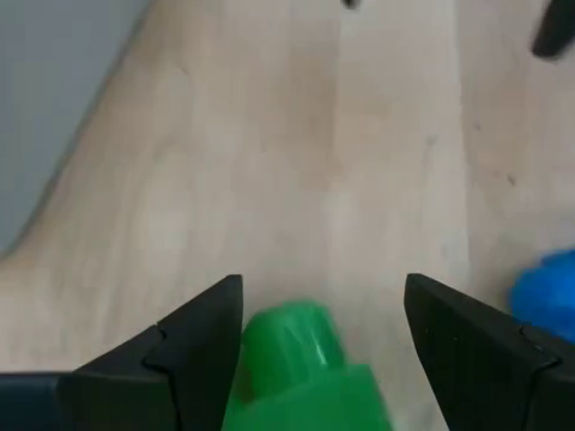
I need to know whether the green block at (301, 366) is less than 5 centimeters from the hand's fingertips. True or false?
true

